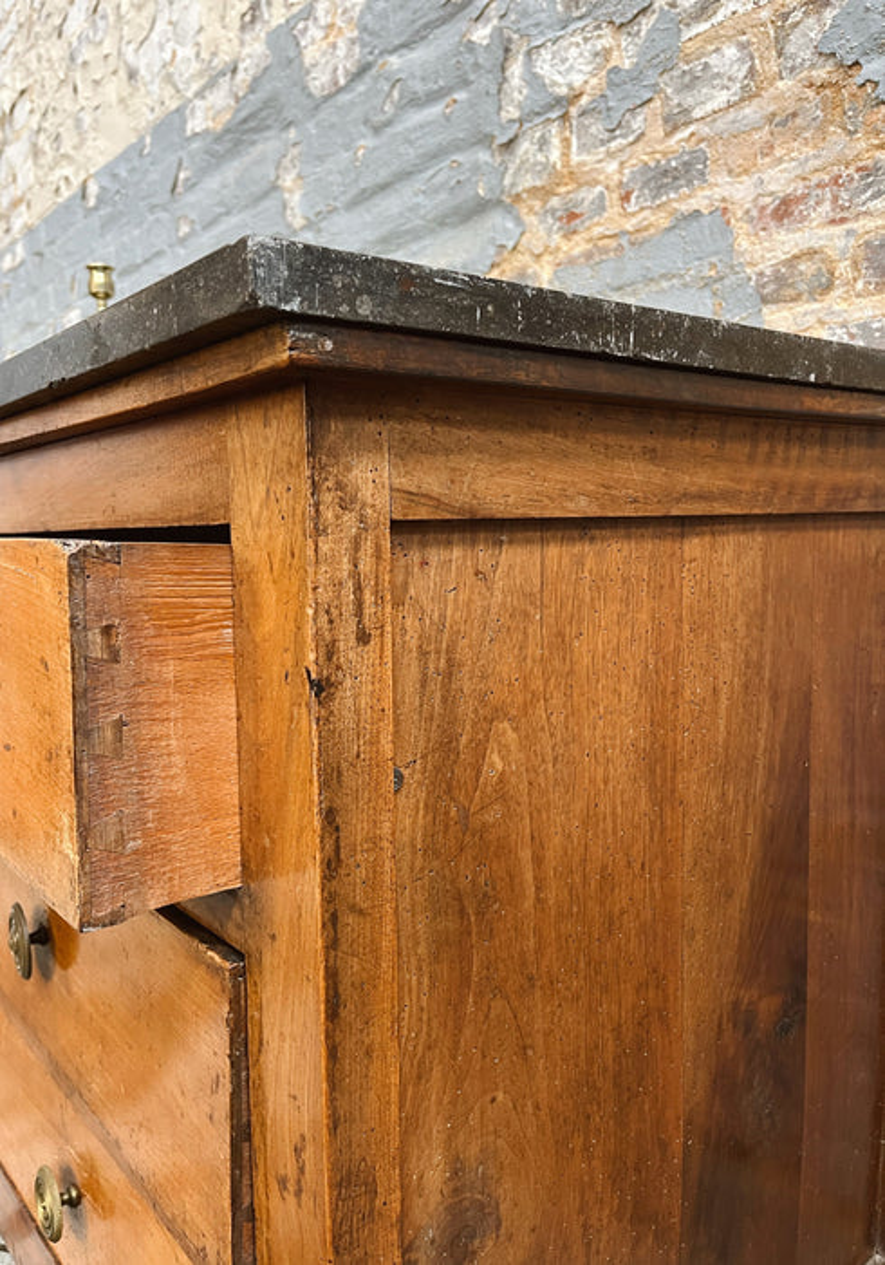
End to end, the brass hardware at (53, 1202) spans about 4.3 cm.
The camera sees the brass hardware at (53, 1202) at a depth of 70.6 cm.
